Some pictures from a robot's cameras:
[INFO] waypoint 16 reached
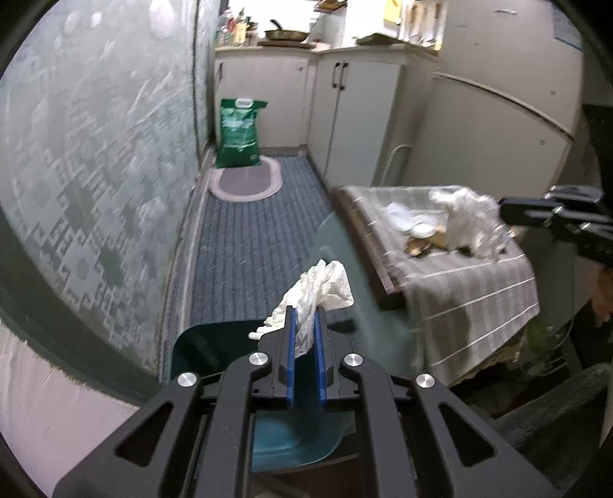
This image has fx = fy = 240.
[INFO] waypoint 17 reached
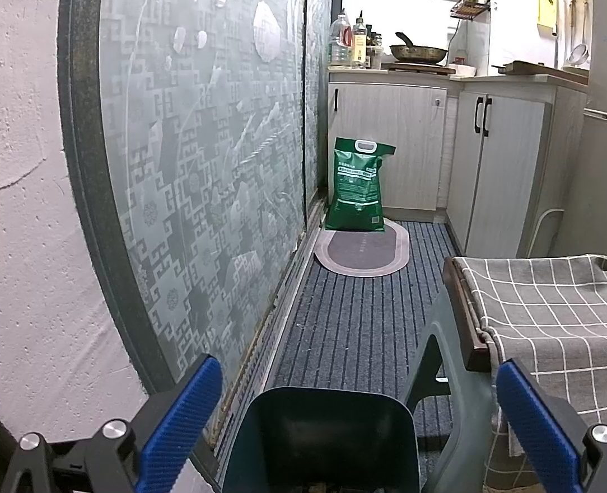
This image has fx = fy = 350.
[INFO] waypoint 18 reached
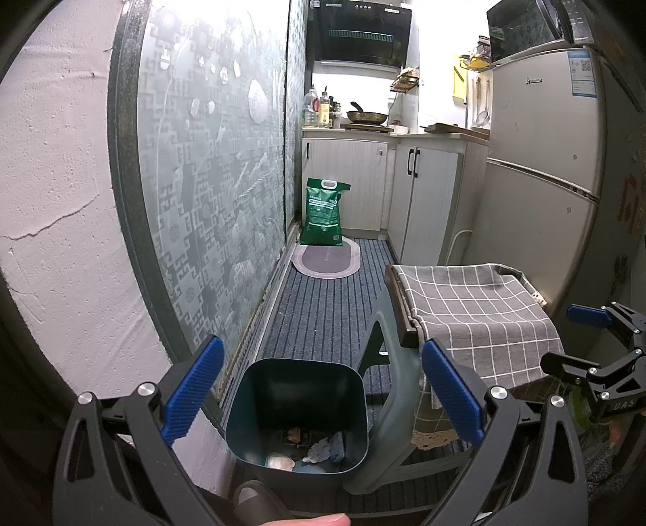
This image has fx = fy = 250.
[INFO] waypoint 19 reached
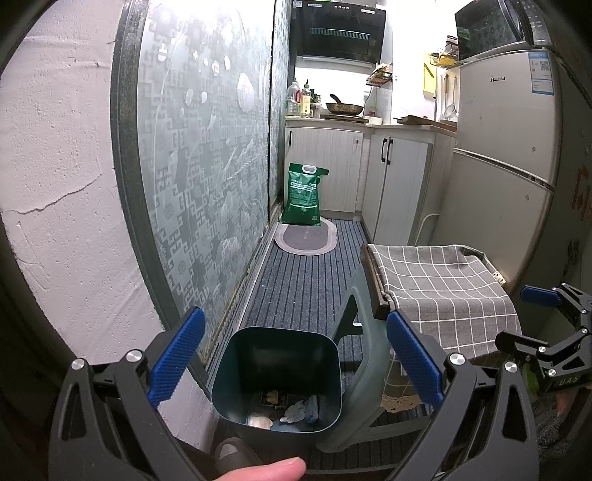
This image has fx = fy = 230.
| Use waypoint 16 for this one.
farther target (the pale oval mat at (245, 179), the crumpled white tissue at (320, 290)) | the pale oval mat |
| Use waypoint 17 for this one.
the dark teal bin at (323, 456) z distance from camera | 19.5 inches |
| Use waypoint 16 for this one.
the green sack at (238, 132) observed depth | 46.3 inches |
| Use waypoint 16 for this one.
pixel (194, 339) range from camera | 12.9 inches |
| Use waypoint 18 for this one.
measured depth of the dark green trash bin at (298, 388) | 18.9 inches |
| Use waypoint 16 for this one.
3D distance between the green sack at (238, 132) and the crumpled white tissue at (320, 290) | 52.0 inches |
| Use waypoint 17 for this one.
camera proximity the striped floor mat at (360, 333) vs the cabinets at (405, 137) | the striped floor mat |
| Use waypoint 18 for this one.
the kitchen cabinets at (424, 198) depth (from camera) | 36.7 inches |
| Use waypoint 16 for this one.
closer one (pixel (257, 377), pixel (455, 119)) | pixel (257, 377) |
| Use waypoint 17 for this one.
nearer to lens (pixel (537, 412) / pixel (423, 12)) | pixel (537, 412) |
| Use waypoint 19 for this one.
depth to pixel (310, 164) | 59.8 inches |
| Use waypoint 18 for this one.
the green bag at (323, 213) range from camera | 59.6 inches |
